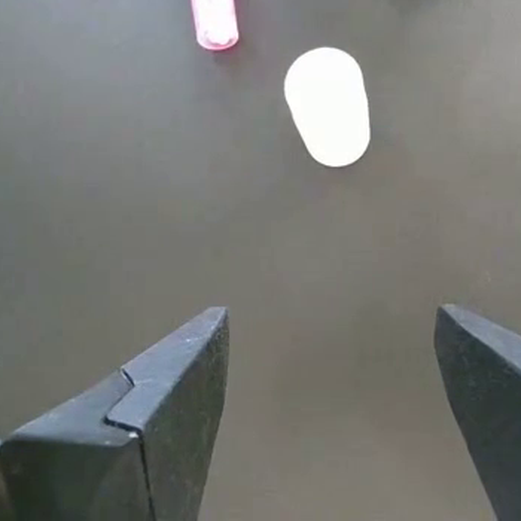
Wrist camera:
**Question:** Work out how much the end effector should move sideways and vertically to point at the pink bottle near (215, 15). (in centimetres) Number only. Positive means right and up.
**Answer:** -5.6, 8.4

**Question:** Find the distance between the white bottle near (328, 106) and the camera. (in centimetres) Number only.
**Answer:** 19.3

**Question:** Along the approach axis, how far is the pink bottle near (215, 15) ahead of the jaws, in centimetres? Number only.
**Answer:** 18.9

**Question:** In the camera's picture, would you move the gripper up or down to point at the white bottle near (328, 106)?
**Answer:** up

